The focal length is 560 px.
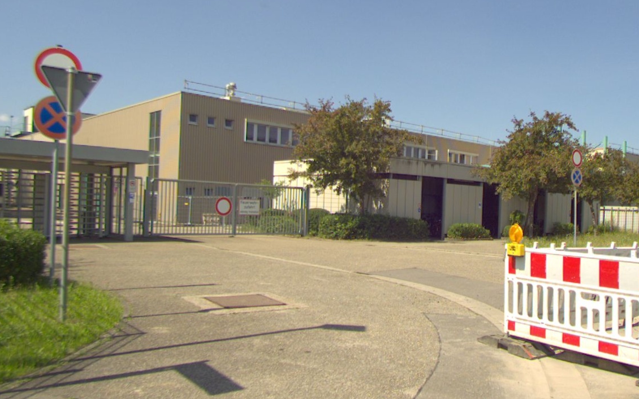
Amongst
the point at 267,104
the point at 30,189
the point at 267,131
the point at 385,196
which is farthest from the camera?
the point at 267,131

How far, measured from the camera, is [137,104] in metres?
46.6

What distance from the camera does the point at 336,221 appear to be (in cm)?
2362

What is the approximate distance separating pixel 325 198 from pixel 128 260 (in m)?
16.5

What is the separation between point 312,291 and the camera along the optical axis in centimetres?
889

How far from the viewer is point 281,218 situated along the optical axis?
26.6 m

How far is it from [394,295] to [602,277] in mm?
4026

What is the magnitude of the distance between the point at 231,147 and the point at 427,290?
34.3 meters

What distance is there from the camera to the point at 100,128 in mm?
53285

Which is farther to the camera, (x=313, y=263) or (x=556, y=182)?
(x=556, y=182)

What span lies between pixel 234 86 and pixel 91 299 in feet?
128

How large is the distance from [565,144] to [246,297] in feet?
63.8

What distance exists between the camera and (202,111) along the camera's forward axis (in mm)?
41046

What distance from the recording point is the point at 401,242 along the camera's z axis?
69.4ft

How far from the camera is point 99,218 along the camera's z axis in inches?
760

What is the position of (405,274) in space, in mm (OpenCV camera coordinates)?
(1806, 1516, 11616)

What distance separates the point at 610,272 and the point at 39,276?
26.9 feet

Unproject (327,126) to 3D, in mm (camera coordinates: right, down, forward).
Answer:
(369, -2894, 23442)

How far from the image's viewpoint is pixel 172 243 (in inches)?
696

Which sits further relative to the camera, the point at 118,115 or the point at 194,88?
the point at 118,115

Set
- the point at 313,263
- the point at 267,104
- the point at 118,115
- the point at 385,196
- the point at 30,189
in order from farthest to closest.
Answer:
the point at 118,115, the point at 267,104, the point at 385,196, the point at 30,189, the point at 313,263

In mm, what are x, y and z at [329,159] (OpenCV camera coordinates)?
(465, -1670, 24168)

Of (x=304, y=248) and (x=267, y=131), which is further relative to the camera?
(x=267, y=131)
